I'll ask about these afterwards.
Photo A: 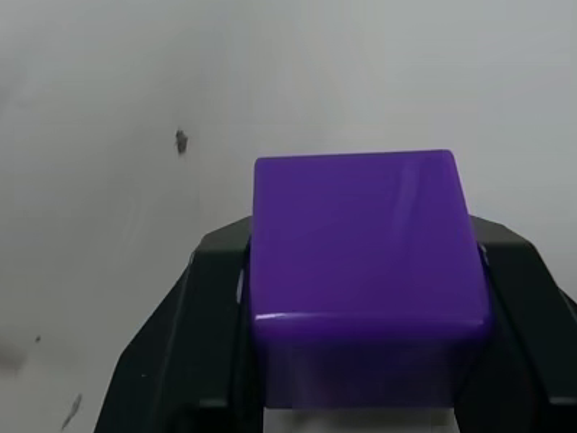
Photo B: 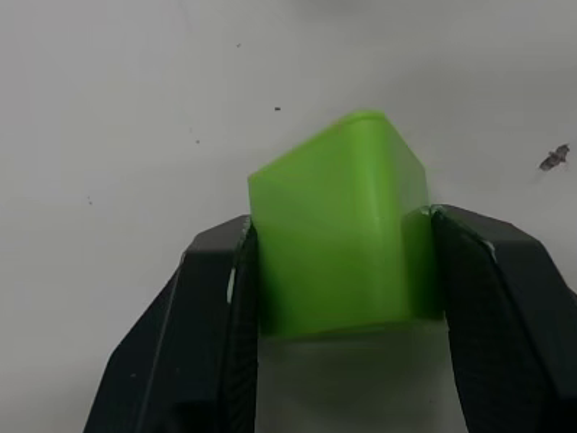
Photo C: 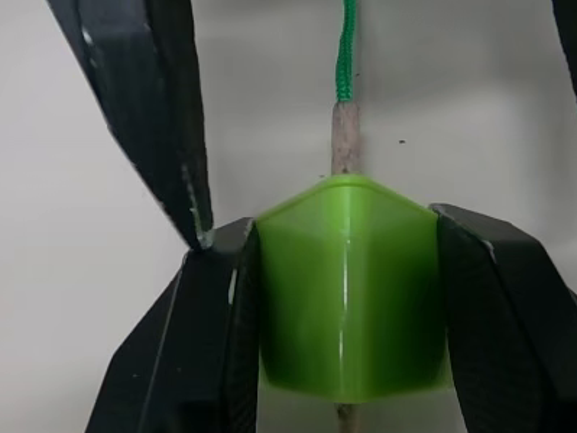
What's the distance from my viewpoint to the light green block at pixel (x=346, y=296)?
8 cm.
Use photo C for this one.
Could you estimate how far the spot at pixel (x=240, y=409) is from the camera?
7 cm.
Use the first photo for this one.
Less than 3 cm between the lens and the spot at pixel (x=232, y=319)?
Nope.
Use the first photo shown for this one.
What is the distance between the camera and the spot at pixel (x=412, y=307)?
7 cm.
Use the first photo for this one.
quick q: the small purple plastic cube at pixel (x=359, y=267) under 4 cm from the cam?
Nope.
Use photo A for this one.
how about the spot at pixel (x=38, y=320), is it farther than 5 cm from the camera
Yep.
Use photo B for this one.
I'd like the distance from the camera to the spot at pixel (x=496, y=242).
7 cm.
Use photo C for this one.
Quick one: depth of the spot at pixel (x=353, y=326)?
8 cm.
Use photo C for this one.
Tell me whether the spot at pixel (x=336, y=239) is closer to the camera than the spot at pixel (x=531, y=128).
Yep.
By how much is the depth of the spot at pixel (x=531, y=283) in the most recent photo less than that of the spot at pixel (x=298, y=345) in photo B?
3 cm.
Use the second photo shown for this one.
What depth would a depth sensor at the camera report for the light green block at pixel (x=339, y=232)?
8 cm.
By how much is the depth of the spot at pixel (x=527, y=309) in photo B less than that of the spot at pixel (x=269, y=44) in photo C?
5 cm.
